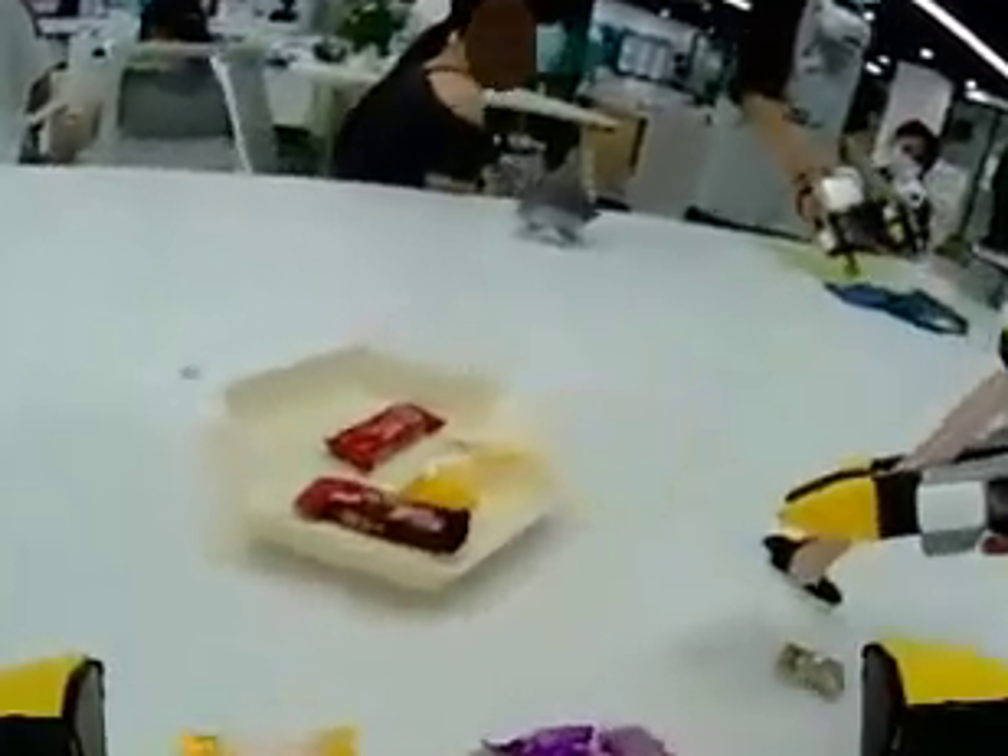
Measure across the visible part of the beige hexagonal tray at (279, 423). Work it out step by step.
Actual size ≈ 20.5 cm
Opposite edges: (219, 428), (553, 508)
Apparent size = √((553 − 219)² + (508 − 428)²) = 343 px
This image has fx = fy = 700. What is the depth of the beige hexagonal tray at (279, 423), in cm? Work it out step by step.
Depth = focal length × actual size / apparent size = 700 × 20.5 / 343 = 41.8 cm
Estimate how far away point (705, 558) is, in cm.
40.8
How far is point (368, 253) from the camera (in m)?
0.785
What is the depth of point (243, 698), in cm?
25.7
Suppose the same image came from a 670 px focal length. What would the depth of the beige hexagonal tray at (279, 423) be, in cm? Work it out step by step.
Depth = focal length × actual size / apparent size = 670 × 20.5 / 343 = 40.0 cm
